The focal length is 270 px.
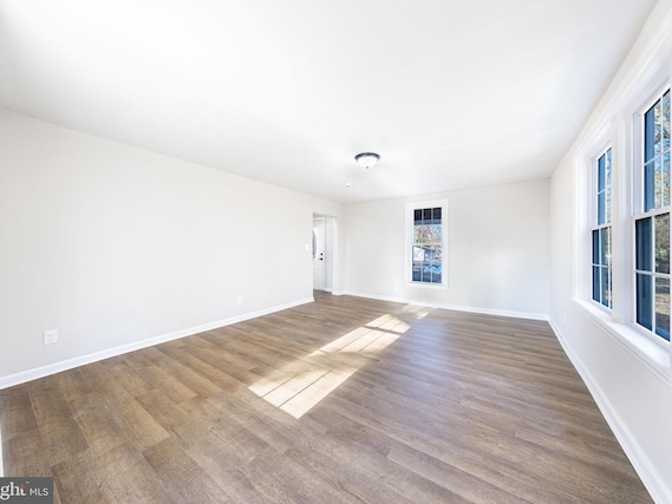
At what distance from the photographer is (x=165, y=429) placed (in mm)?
1877

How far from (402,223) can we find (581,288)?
11.1 ft

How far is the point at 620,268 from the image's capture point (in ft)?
5.81

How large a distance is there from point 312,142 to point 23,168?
2.57 meters

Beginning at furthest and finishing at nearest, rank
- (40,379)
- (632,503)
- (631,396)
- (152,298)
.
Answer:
(152,298), (40,379), (631,396), (632,503)

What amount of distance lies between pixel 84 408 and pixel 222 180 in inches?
116

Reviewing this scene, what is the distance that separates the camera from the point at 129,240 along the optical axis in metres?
3.17

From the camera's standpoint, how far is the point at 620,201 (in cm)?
175

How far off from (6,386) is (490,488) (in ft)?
12.3

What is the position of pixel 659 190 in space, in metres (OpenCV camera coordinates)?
(1.91, -0.36, 1.49)

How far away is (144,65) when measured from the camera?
6.09 feet

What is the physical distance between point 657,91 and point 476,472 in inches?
94.4

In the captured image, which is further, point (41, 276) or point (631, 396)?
point (41, 276)

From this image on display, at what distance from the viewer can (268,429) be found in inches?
72.5

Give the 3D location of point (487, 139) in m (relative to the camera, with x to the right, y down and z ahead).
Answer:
(1.59, -1.18, 2.75)

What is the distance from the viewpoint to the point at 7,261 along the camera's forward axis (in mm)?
2469

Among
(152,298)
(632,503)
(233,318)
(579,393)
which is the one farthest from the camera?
(233,318)

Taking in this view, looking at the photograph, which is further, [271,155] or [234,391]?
[271,155]

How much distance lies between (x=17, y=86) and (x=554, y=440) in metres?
4.47

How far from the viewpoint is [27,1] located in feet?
4.74

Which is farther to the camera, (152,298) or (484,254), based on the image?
(484,254)

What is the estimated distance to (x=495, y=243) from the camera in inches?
182

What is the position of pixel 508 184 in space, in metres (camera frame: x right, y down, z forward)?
(2.96, -1.15, 4.46)
